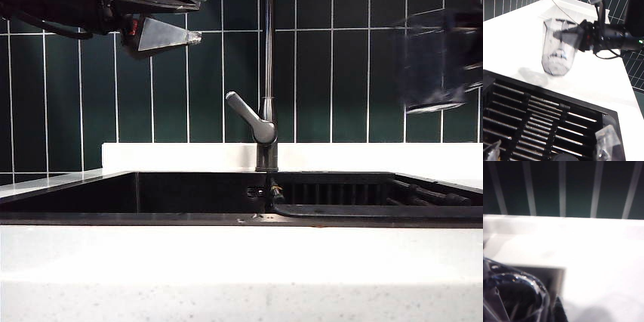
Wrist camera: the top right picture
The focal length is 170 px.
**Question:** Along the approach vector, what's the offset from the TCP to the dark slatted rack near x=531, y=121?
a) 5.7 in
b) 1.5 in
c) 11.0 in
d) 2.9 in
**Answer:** c

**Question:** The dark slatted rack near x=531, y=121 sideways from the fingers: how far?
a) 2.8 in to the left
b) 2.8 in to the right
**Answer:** a

